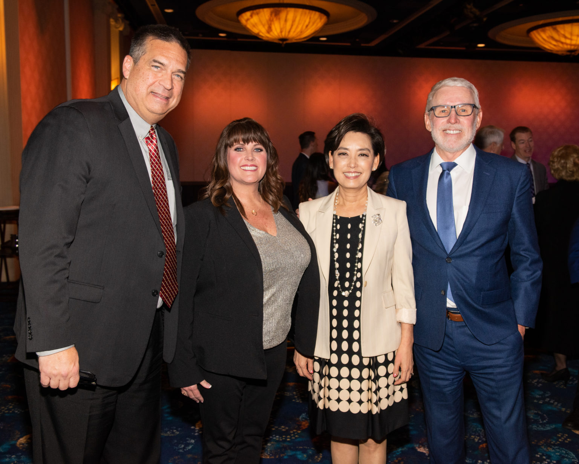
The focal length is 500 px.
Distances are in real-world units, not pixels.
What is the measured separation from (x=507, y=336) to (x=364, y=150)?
982 mm

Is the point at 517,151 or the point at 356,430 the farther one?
the point at 517,151

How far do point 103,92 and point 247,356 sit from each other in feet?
24.9

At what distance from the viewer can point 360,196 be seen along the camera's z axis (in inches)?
88.0

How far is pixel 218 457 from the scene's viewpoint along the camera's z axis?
2064 millimetres

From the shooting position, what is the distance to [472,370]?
2141 millimetres

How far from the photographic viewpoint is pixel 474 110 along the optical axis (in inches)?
83.9

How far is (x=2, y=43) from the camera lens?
5387 millimetres

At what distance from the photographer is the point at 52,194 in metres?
1.50

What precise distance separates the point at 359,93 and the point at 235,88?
2.98m

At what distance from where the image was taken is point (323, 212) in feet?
7.44

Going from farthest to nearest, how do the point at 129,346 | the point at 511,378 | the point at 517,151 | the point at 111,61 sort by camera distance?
the point at 111,61 → the point at 517,151 → the point at 511,378 → the point at 129,346

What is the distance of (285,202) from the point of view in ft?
7.78

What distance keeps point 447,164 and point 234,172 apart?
92 cm

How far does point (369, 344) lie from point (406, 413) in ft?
1.35

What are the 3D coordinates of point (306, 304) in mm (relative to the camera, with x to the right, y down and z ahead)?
(75, 315, 2178)

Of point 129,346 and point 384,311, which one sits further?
point 384,311

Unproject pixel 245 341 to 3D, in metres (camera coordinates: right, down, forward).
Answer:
(-0.17, 0.44, 1.99)

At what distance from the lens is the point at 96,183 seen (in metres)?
1.62

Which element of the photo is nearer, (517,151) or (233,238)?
(233,238)

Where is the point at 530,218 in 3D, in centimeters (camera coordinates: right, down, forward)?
(102, -6, 212)

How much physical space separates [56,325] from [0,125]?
5041 mm

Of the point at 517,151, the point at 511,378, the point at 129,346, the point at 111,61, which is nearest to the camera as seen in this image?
the point at 129,346
